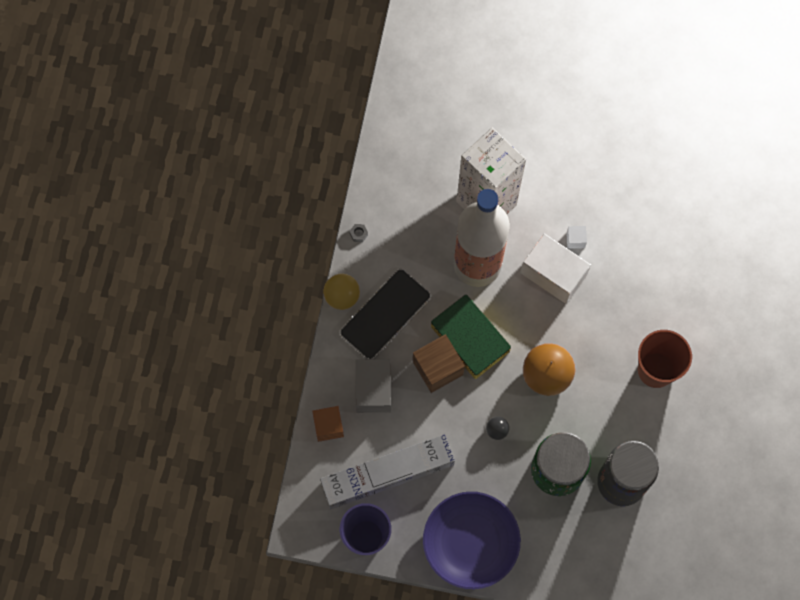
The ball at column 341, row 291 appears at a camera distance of 2.6 m.
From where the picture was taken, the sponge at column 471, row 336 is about 2.6 m away.
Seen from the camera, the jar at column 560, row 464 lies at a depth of 2.4 m.
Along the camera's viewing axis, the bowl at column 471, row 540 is 2.5 m out.
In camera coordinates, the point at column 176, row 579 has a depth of 3.1 m.
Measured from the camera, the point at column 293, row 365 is 3.2 m away.
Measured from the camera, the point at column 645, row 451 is 2.4 m away.
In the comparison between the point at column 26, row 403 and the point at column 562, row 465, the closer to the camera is the point at column 562, row 465.
